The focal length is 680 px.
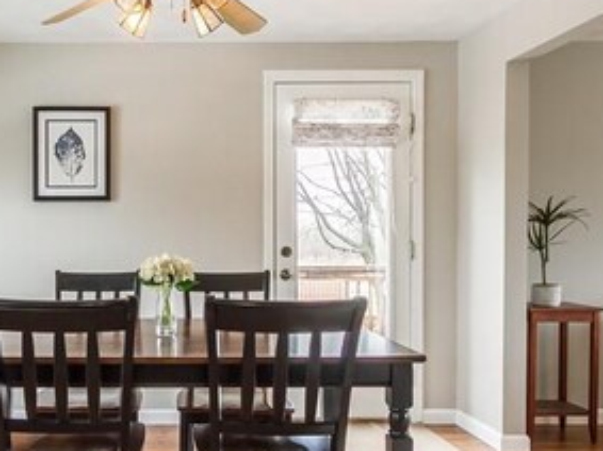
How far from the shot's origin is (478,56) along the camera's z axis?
427cm

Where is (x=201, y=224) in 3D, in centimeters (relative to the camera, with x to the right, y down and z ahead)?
(-62, -1, 417)

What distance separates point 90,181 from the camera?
400 cm

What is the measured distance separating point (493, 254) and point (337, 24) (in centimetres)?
153

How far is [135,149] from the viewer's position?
13.4ft

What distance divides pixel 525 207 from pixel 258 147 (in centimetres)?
150

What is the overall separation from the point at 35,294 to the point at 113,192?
31.2 inches

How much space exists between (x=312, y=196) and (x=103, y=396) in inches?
78.7

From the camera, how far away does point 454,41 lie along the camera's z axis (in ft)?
14.8

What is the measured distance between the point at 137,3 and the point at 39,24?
57.2 inches

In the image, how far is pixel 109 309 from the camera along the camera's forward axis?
69.6 inches

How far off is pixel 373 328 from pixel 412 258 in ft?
1.61

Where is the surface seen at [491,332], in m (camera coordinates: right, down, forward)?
(1.01, 0.60, 4.07)

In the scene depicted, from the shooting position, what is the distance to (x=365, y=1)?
11.8 feet

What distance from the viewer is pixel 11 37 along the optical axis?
3.80 m

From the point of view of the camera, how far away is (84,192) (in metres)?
3.99

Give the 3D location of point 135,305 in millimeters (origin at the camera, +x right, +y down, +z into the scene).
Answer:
(-455, 219, 1819)

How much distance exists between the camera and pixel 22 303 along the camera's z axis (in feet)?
5.67
